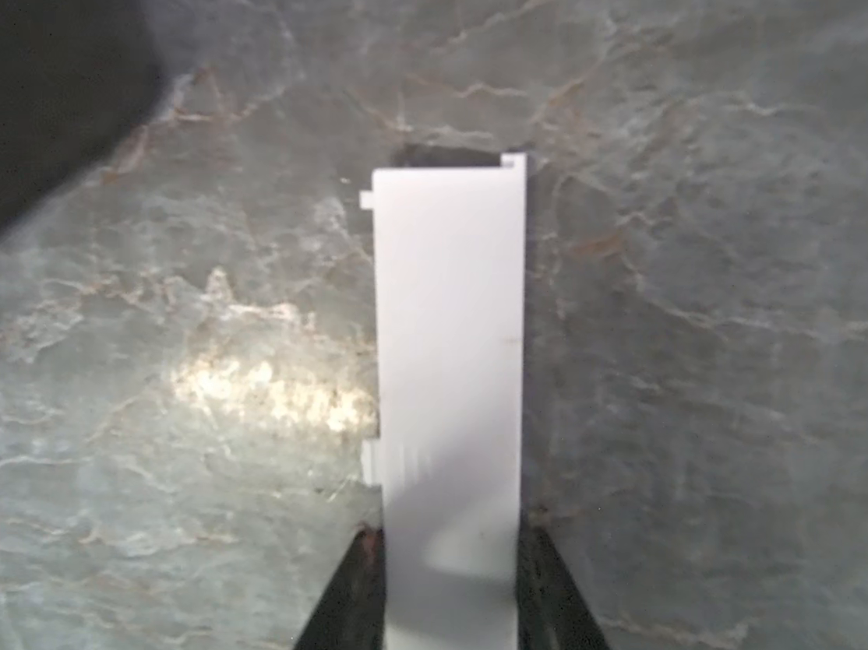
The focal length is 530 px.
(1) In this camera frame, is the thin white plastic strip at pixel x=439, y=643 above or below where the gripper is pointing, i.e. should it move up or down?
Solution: down
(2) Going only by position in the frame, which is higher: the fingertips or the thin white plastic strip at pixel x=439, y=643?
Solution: the fingertips
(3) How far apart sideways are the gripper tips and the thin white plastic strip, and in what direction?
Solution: 2 mm to the left
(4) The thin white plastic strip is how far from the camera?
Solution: 97 mm
